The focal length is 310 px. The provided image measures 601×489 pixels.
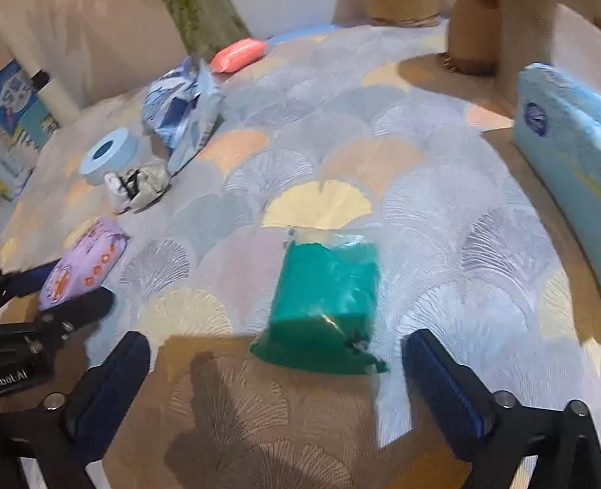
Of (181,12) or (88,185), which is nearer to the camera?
(88,185)

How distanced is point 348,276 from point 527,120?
130 mm

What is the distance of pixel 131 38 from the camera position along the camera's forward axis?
0.359 m

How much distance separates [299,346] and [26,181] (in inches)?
23.74

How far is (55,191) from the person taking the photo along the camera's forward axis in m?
0.285

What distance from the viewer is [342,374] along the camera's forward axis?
111 mm

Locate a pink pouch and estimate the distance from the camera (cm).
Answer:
(238, 55), 28.1 cm

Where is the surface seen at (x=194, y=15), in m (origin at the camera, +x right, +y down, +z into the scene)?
(-0.125, -0.288, 0.295)

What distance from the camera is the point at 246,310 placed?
0.137m

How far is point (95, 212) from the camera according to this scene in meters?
0.224

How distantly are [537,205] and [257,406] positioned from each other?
16.1cm

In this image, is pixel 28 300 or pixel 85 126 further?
pixel 85 126

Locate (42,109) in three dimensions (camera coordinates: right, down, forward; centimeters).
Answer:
(-49.0, -26.6, 40.1)

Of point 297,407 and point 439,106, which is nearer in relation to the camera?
point 297,407

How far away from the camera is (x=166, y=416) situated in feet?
0.379

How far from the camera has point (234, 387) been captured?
11.8 centimetres

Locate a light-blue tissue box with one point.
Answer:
(592, 191)

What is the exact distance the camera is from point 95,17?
311 mm

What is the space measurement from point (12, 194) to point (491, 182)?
0.668 meters
